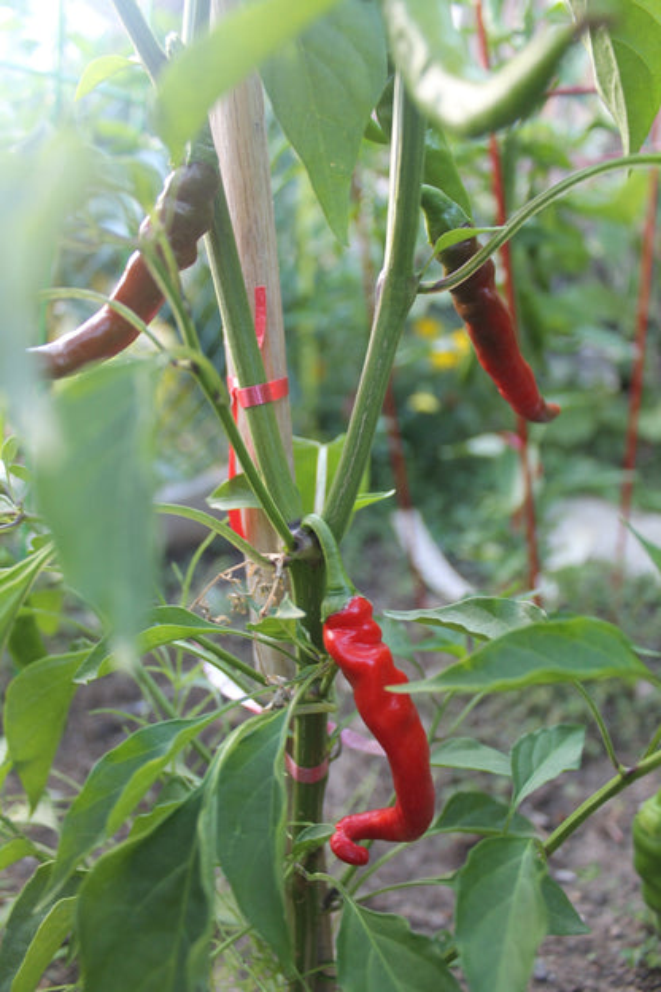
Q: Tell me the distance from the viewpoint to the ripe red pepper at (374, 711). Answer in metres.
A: Roughly 0.432 m.
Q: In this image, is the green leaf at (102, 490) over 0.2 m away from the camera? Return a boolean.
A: True
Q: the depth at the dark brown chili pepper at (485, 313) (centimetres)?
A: That's 50.8 cm.
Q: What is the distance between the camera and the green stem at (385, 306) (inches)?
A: About 17.6 in from the camera.
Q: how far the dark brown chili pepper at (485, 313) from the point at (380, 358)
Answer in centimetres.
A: roughly 7.9 cm
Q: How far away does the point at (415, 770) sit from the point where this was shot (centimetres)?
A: 43.9 cm from the camera.
